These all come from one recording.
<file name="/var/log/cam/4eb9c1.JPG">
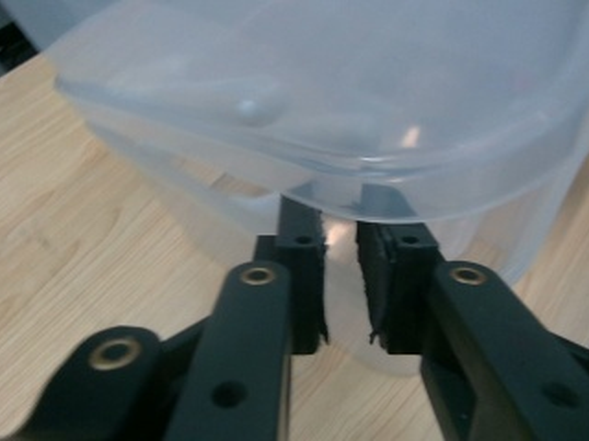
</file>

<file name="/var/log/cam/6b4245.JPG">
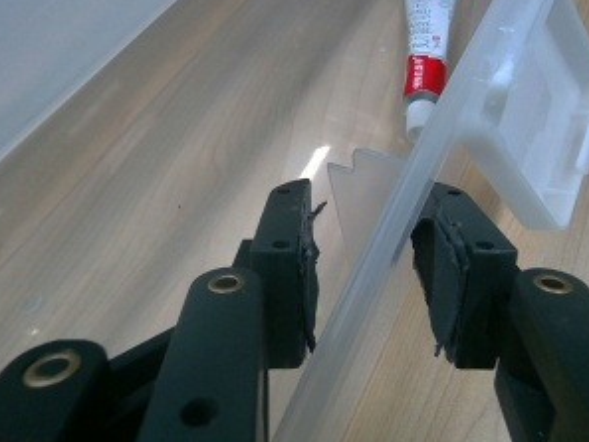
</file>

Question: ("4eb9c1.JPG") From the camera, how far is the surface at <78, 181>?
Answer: 29.6 cm

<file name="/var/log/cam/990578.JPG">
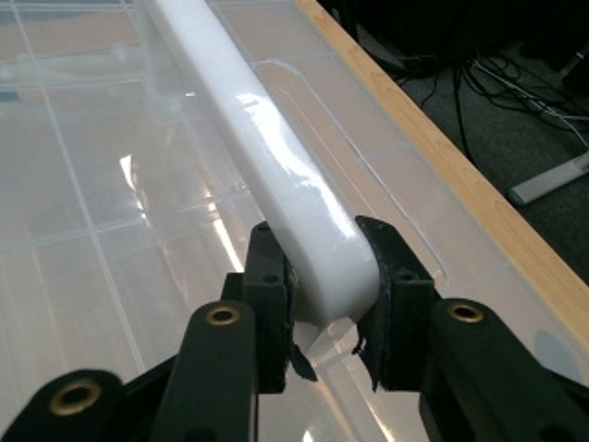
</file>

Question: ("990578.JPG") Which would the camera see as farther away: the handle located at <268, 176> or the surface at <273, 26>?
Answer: the surface at <273, 26>

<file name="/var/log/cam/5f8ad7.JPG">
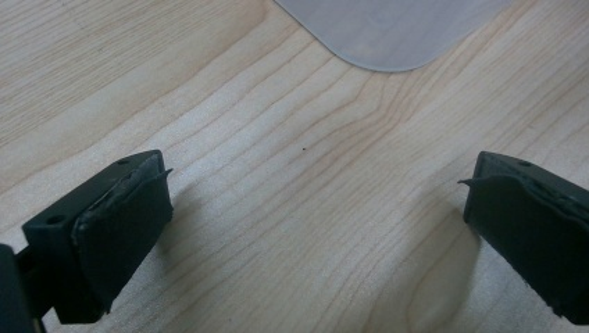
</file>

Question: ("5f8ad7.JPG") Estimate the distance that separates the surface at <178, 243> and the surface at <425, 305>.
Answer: 7.4 cm

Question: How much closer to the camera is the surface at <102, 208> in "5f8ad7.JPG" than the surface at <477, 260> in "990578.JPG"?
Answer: 31.4 cm

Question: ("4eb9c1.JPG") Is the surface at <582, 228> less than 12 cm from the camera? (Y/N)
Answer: N

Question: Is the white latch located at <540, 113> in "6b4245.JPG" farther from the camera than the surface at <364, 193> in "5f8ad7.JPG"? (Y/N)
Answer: Y

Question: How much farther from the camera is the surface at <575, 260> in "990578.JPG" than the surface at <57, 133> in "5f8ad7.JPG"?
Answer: 115.8 cm

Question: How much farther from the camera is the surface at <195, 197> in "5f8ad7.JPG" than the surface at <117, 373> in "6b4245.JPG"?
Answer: 3.3 cm

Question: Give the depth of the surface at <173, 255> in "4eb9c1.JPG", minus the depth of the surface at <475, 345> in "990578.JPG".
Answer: 17.7 cm

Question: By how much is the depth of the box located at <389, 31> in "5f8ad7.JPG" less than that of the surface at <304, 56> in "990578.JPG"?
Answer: 35.6 cm

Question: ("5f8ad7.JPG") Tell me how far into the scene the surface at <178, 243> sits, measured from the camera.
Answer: 9.1 cm

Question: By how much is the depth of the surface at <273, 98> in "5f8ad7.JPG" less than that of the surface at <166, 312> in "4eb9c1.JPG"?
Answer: 11.3 cm

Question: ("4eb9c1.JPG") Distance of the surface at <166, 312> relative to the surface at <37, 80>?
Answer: 29.6 cm

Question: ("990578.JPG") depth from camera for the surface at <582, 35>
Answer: 165.8 cm

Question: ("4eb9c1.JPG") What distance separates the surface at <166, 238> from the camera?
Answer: 25.4 cm

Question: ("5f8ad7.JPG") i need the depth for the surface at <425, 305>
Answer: 8.5 cm

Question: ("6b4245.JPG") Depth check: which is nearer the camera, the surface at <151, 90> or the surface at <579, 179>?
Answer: the surface at <579, 179>

